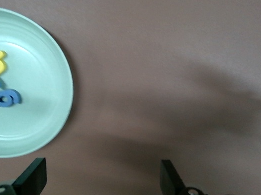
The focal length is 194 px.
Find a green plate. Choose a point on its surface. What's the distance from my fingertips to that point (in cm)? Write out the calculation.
Where the fingertips would meet: pixel (103, 168), depth ≈ 16.4 cm
Green plate: pixel (39, 73), depth ≈ 27.5 cm
Ahead = object depth − fingertip depth = 27.5 − 16.4 = 11.1 cm
Right of the fingertips ≈ -9.8 cm
Down from the fingertips ≈ -9.3 cm
Total distance = √(ahead² + right² + down²) = √(11.1² + (-9.8)² + (-9.3)²) = 17.5 cm
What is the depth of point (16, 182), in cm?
11.5
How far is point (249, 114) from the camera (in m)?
0.325
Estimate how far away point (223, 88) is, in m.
0.311
